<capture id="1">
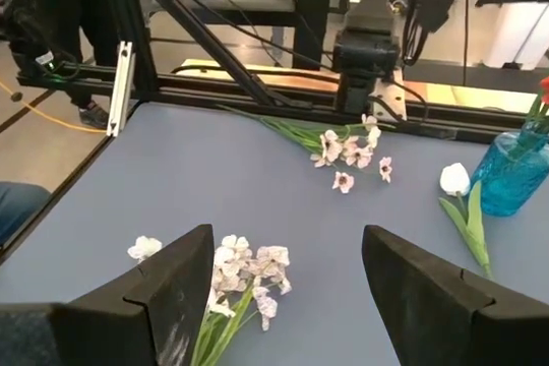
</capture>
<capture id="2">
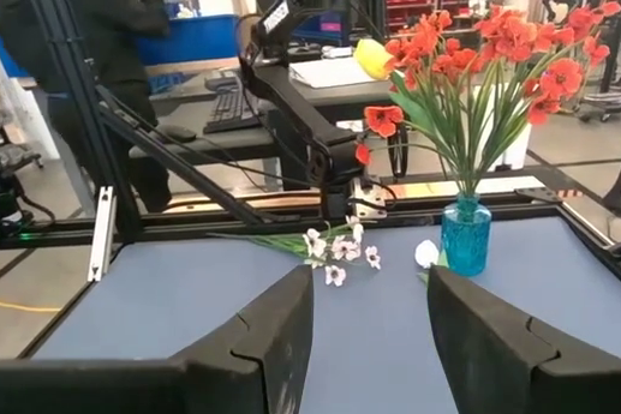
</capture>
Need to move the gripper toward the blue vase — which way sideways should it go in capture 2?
right
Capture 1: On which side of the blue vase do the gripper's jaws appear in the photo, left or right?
left
